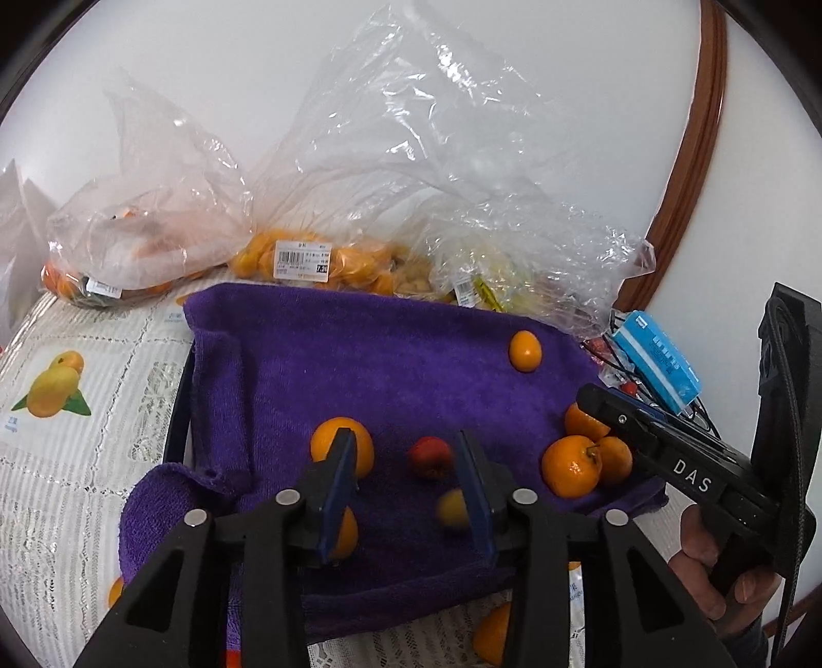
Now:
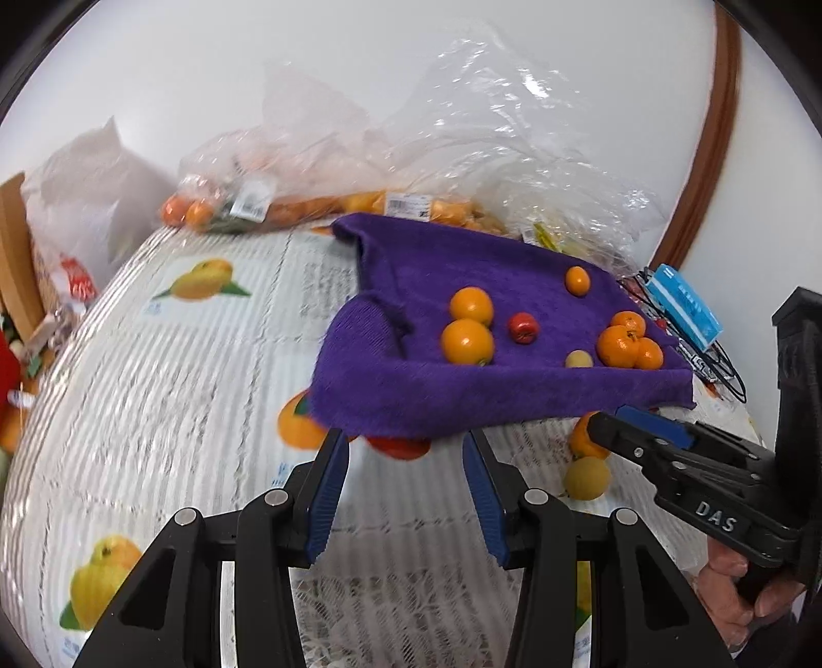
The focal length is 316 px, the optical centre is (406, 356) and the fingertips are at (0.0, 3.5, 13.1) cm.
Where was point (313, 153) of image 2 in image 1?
[172, 204]
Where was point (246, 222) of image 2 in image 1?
[105, 298]
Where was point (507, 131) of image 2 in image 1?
[404, 151]
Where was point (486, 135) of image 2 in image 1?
[379, 161]
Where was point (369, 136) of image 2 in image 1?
[235, 174]
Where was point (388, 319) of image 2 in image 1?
[196, 502]
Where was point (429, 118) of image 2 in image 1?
[308, 141]
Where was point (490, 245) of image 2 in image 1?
[403, 314]
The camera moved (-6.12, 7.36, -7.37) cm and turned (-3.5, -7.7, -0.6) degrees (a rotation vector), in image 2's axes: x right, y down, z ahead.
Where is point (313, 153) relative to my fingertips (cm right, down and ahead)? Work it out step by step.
In image 1: (172, 204)
Lens distortion: too large to triangulate
Depth by eye ≈ 23.7 cm
Right of the camera ≈ -8.5 cm
Down from the camera ≈ -18.6 cm
Offset = (right, down, depth) − fingertips = (-8.5, -18.6, 23.7) − (0.0, 3.5, 13.1) = (-8.5, -22.1, 10.6) cm
Between the fingers? no
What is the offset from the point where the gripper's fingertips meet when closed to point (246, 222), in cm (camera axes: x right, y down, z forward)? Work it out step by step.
In image 1: (105, 298)
Lens distortion: too large to triangulate
Depth by eye ≈ 26.6 cm
Right of the camera ≈ -15.9 cm
Down from the camera ≈ -13.4 cm
Offset = (right, down, depth) − fingertips = (-15.9, -13.4, 26.6) − (0.0, 3.5, 13.1) = (-15.9, -16.9, 13.5) cm
Between the fingers? no
